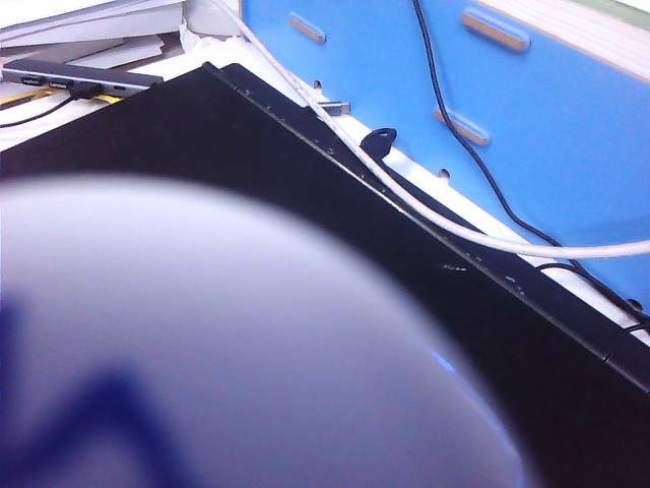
Give me the depth of the laptop located at (334, 204). Answer in centimeters.

About 27.1 centimeters.

Is the surface at (445, 290) at less than 30 centimeters from the camera?

Yes.

Tell me the distance from the camera to the surface at (218, 212). Answer in centimeters.

About 26.1 centimeters.

Estimate how far from the lens the surface at (343, 221) is. Answer in centimeters.

About 26.3 centimeters.

How far is the surface at (26, 430) from me, looking through this camera? Answer in centimeters.

About 18.3 centimeters.

